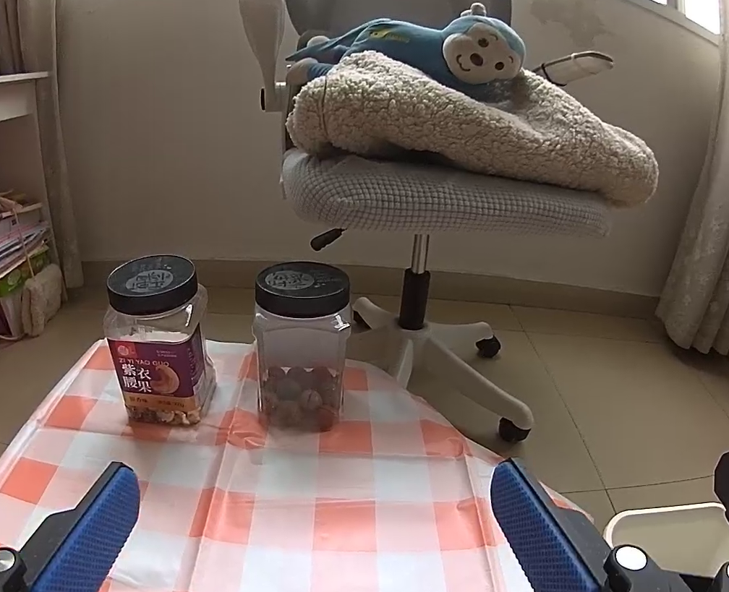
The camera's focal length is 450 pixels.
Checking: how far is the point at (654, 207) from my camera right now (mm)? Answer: Approx. 1268 mm.
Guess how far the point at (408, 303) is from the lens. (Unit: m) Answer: Approx. 0.859 m.
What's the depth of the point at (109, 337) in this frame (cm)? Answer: Approx. 38.8 cm.
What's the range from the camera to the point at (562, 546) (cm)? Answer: Approx. 7.4 cm.
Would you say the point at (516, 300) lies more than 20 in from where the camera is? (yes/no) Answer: Yes.
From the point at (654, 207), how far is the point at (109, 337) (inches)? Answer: Approx. 61.7 in.
